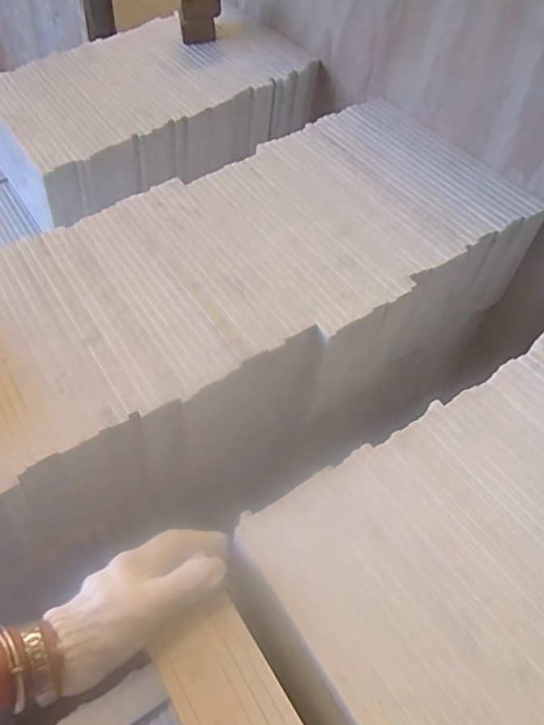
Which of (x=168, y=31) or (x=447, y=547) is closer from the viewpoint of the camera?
(x=447, y=547)

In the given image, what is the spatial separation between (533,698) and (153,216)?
0.60 m

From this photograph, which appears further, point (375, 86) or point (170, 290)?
point (375, 86)

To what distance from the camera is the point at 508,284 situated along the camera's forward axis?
77.5 centimetres

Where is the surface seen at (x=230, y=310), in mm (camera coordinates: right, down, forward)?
(-45, -55, 602)

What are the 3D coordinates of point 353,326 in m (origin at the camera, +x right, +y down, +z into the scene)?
(0.084, -0.038, 0.598)

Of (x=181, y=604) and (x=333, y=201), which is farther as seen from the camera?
(x=333, y=201)

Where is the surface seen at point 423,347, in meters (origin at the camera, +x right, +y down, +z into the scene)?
(0.202, -0.020, 0.769)

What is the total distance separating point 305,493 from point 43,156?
64.8cm

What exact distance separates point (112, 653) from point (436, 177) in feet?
2.05

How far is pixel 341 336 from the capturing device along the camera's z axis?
59.8 cm

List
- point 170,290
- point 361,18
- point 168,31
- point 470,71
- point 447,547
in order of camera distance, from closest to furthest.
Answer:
1. point 447,547
2. point 170,290
3. point 470,71
4. point 361,18
5. point 168,31

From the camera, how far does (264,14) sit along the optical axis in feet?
3.17

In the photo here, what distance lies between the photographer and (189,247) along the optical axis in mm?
669

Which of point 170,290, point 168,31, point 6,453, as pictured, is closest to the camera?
point 6,453

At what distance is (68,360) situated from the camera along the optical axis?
1.880ft

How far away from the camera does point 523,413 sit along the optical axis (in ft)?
1.71

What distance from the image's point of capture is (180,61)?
918mm

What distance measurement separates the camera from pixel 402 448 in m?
0.50

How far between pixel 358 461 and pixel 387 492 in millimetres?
36

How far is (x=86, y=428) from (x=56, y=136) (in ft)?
1.77

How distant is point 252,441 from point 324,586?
0.861ft

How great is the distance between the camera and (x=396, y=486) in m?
0.48
